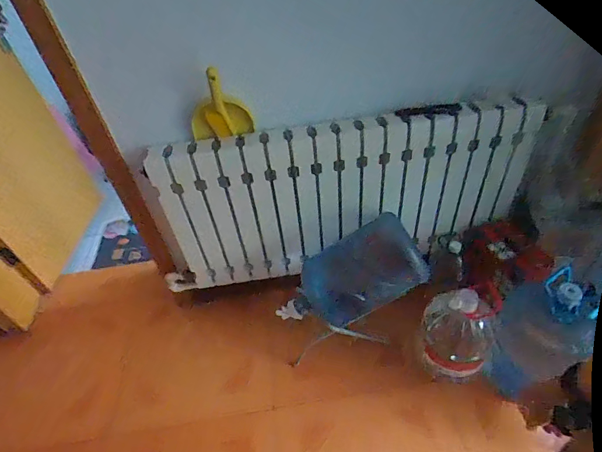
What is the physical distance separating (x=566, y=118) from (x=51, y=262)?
2421 millimetres

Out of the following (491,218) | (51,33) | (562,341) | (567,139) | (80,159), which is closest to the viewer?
(51,33)

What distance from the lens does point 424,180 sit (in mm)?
1260

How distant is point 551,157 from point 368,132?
0.63 m

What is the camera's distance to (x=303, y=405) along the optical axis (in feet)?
4.36

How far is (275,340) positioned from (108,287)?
2.374 feet

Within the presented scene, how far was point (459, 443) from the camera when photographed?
4.024ft

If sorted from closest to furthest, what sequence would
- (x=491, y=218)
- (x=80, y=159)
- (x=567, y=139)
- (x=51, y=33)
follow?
(x=51, y=33) → (x=567, y=139) → (x=491, y=218) → (x=80, y=159)

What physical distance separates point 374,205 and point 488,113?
0.43m

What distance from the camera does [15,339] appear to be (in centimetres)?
152.0

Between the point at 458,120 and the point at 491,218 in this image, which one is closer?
the point at 458,120

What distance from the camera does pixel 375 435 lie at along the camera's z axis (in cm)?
125.9

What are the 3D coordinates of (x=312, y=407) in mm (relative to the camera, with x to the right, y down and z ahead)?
(39, 621, 1312)

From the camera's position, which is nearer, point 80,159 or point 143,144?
point 143,144

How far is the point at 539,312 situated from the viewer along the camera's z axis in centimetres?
111.6

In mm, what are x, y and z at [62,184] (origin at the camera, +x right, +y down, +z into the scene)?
(-1204, -208, 1934)

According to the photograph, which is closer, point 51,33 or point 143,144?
point 51,33

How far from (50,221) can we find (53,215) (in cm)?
3.8

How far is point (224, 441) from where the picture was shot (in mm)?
1302

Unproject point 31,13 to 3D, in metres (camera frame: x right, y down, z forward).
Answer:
(-0.633, -0.499, 0.899)

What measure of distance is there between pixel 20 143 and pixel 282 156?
1424 mm

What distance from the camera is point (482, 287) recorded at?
127.4 centimetres

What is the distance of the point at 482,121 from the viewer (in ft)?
3.74
